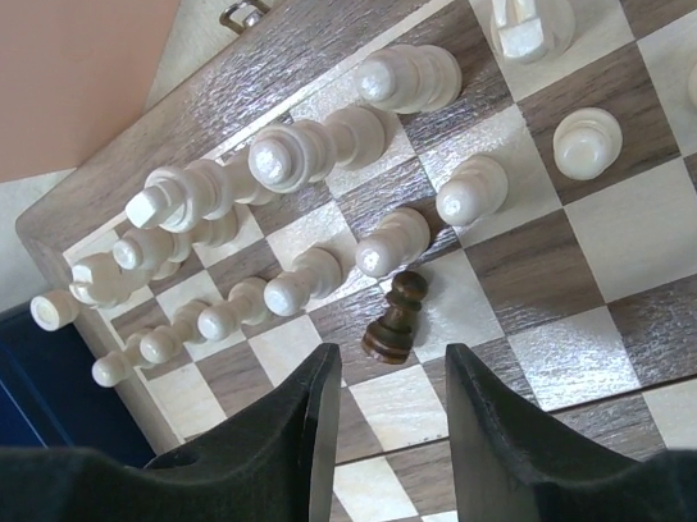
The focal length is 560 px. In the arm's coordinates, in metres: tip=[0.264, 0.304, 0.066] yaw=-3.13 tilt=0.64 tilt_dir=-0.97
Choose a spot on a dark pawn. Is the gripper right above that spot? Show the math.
Dark pawn: at (390, 332)
Spot straight below the gripper: (423, 323)
Gap right in the picture ≈ -0.008 m
Gap up in the picture ≈ -0.002 m
Picture right, in the arm's axes = (cos(yaw), sin(yaw)) = (cos(-3.13), sin(-3.13)) = (-1.000, -0.012)
Picture up, in the arm's axes = (-sin(yaw), cos(yaw)) = (0.012, -1.000)
Move = gap right × picture right + gap up × picture up = -0.008 × (-1.000, -0.012) + (-0.002) × (0.012, -1.000) = (0.008, 0.002) m
Goal = tip + move = (0.264, 0.304) + (0.008, 0.002) = (0.272, 0.306) m
Distance to move = √(0.008² + 0.002²) = 0.008 m
Lined up (within 0.02 m)? 0.008 < 0.02, so yes
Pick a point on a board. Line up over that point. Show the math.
Board: at (684, 296)
Spot straight below the gripper: (423, 323)
Gap right in the picture ≈ 0.070 m
Gap up in the picture ≈ 0.016 m
Picture right, in the arm's axes = (cos(yaw), sin(yaw)) = (cos(-3.13), sin(-3.13)) = (-1.000, -0.012)
Picture up, in the arm's axes = (-sin(yaw), cos(yaw)) = (0.012, -1.000)
Move = gap right × picture right + gap up × picture up = 0.070 × (-1.000, -0.012) + 0.016 × (0.012, -1.000) = (-0.070, -0.017) m
Goal = tip + move = (0.264, 0.304) + (-0.070, -0.017) = (0.194, 0.287) m
Distance to move = √((-0.070)² + (-0.017)²) = 0.072 m
Lined up already (within 0.02 m)? 0.072 ≥ 0.02, so no
